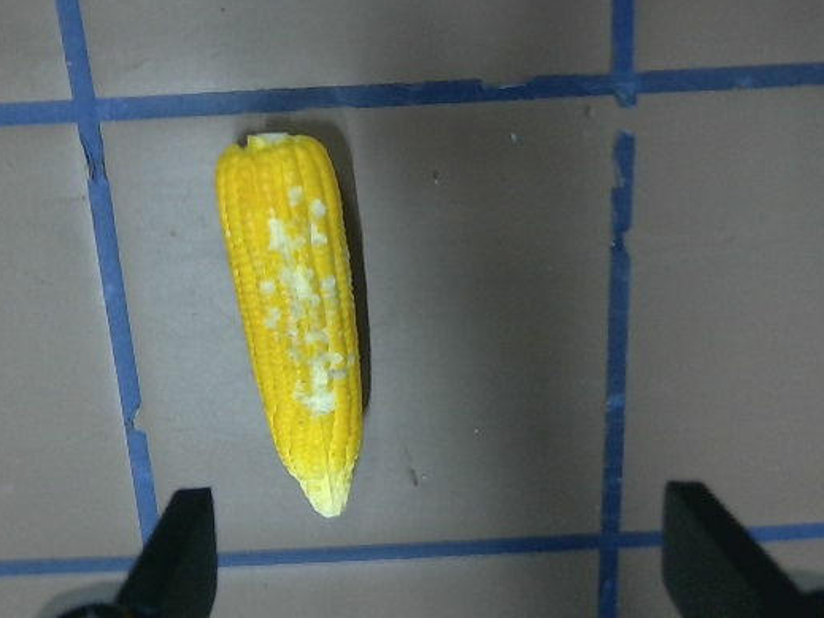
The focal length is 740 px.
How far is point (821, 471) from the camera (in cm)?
38.5
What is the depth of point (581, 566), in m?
0.399
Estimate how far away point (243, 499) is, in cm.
38.4
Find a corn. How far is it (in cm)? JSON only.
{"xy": [278, 189], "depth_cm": 28.8}
